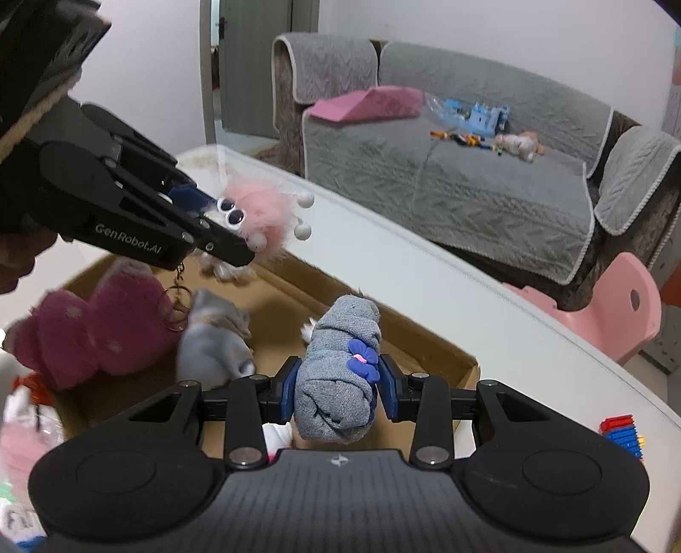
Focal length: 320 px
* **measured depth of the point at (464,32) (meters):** 1.076
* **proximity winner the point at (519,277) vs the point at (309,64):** point at (519,277)
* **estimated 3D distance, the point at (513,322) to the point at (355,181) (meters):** 0.994
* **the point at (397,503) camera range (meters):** 0.043
